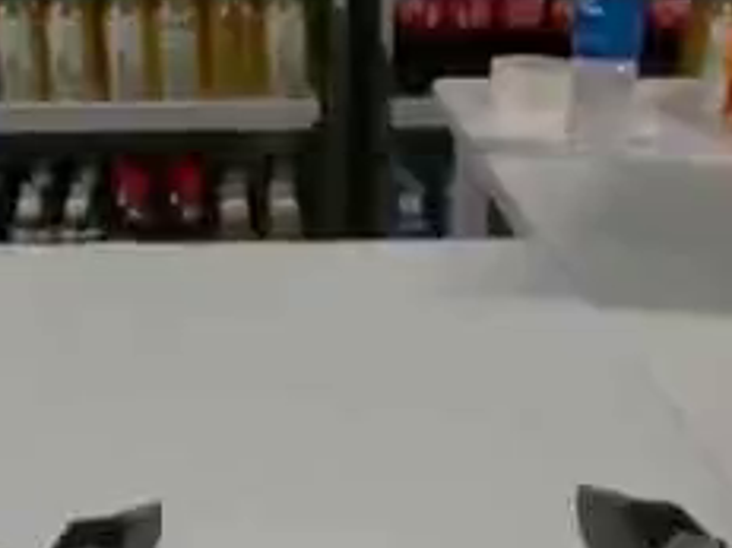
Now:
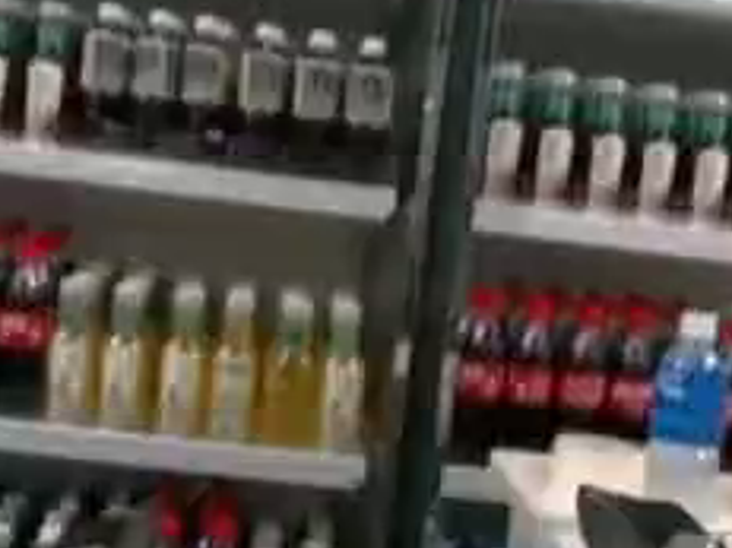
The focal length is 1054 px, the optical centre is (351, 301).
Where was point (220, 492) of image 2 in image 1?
[182, 150]
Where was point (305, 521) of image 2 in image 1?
[268, 164]
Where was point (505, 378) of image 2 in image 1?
[445, 5]
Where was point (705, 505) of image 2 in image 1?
[625, 114]
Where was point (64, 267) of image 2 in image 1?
out of view
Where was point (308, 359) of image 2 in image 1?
[249, 8]
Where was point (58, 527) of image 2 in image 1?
[34, 198]
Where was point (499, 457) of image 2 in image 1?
[440, 88]
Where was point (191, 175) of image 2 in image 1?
out of view
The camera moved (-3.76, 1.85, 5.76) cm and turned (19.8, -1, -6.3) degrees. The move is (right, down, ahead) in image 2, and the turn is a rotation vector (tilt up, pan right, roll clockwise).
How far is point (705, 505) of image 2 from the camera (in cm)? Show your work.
Match in image 1: (625, 114)
Lens distortion: small
Corrected for the turn = (625, 114) rotated by (-19.8, 1, 6.3) degrees = (645, 514)
Disparity in x = 645 - 705 = -60 px
Pixels from centre = 645 - 351 = 294 px
Depth = (focal length * move right - pixels from centre * move ahead) / disparity = (1054 * (-3.76) - 294 * 5.76) / (-60) = (-3963.04 - 1693.44) / (-60) = -5656.48 / (-60) = 94.3 cm
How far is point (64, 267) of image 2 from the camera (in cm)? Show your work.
Match in image 1: out of view, so can't triangulate
Depth by eye ≈ 148.8 cm
